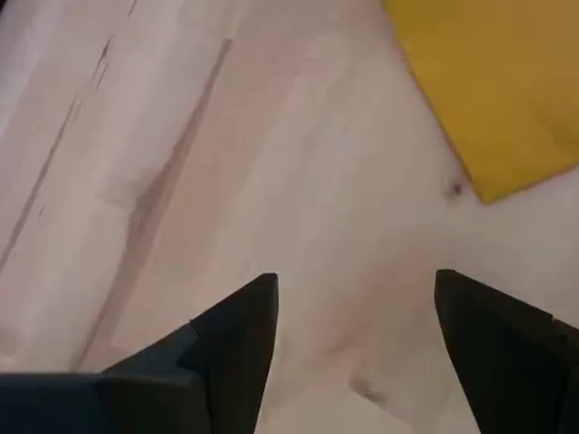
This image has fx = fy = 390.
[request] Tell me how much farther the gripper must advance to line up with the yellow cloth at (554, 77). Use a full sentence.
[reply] Along the tool axis, the yellow cloth sits beyond the tool tip by 0.072 meters.
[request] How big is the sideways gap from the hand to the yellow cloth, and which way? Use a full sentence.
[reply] The left-right offset of the yellow cloth with respect to the end effector is 0.084 meters right.
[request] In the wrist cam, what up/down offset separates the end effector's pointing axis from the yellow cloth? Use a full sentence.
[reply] The end-effector-frame vertical offset from the gripper line to the yellow cloth comes out to 0.056 meters up.
